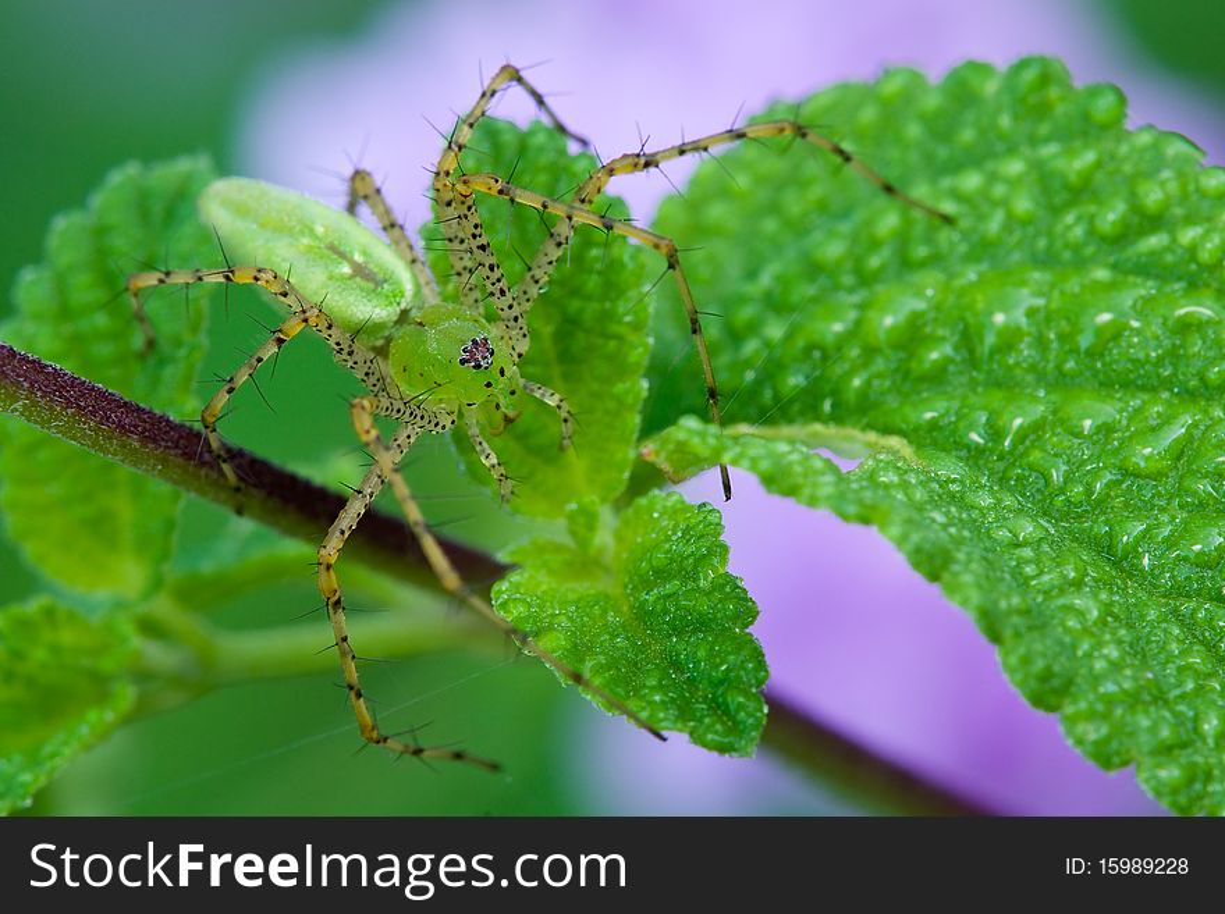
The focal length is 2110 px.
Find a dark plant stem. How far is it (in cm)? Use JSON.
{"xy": [854, 768], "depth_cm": 8.4}
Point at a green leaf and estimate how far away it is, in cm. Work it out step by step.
Position in the image: (565, 329)
Edge pixels: (538, 125), (588, 495)
Apparent span = √((588 − 538)² + (495 − 125)²) = 373 px
Real span ≈ 1.4 cm
Depth = focal length × real span ÷ apparent span = 2110 × 1.4 ÷ 373 = 7.9 cm
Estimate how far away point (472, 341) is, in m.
0.088
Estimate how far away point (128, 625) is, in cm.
8.4
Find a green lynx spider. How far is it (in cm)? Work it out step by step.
Position in the image: (428, 333)
Edge pixels: (322, 589), (578, 138)
Apparent span = √((578 − 322)² + (589 − 138)²) = 519 px
Real span ≈ 2.2 cm
Depth = focal length × real span ÷ apparent span = 2110 × 2.2 ÷ 519 = 8.9 cm
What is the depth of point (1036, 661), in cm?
6.4
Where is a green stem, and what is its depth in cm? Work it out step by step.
Position in the image: (277, 648)
Edge pixels: (138, 662), (492, 629)
Apparent span = √((492 − 138)² + (662 − 629)²) = 356 px
Real span ≈ 1.5 cm
Depth = focal length × real span ÷ apparent span = 2110 × 1.5 ÷ 356 = 8.9 cm
